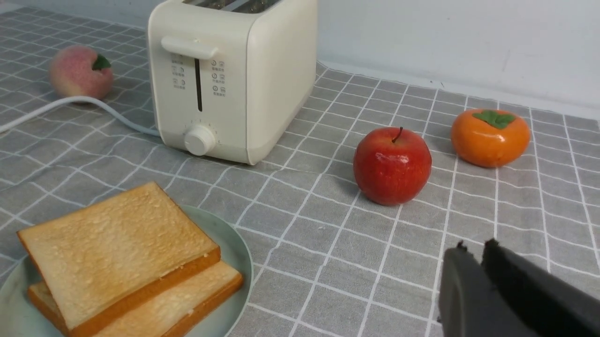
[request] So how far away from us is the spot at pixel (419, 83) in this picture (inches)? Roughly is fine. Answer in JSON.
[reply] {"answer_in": 29}
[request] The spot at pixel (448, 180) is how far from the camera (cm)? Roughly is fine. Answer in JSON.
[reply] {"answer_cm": 50}
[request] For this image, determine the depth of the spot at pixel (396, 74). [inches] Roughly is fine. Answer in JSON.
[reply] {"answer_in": 30}
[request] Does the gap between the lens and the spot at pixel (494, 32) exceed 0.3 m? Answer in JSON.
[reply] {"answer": true}
